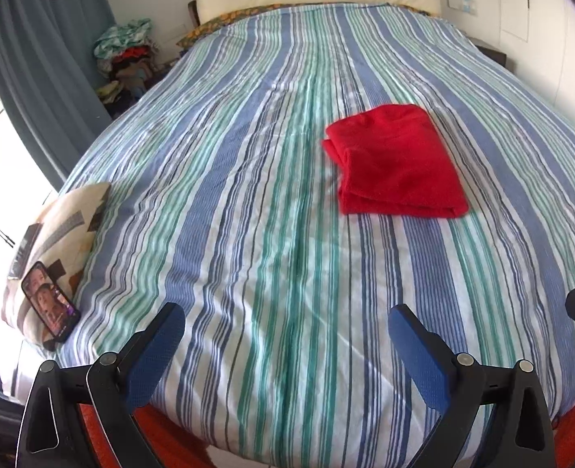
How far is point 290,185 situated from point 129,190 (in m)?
0.37

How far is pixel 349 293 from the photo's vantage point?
0.26 m

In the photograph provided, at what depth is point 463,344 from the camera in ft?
0.63

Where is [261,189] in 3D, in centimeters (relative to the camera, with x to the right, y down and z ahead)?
(-3.9, -6.8, 37.8)

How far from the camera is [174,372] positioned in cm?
23.2

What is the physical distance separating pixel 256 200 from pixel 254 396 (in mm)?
260

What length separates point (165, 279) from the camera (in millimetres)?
318

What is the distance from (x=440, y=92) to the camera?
480mm

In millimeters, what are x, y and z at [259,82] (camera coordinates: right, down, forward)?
(-92, -495, 714)

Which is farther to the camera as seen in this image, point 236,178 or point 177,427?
point 236,178

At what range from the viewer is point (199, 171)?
454 millimetres

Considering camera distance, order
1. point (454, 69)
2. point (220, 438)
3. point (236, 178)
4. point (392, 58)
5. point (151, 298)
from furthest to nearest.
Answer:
point (392, 58) → point (454, 69) → point (236, 178) → point (151, 298) → point (220, 438)

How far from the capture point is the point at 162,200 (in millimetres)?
415

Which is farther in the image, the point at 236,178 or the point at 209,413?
the point at 236,178

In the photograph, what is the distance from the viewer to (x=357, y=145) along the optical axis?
0.36m

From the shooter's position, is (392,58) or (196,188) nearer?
(196,188)

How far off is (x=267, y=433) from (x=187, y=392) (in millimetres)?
97

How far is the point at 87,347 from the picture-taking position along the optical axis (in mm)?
244

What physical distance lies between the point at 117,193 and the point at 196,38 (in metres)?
1.45

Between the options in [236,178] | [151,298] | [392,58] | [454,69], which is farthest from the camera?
[392,58]

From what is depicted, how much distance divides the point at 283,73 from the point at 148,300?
789 millimetres

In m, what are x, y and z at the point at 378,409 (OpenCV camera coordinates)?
(0.084, 0.161, 0.179)

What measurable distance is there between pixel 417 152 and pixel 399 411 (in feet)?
1.09
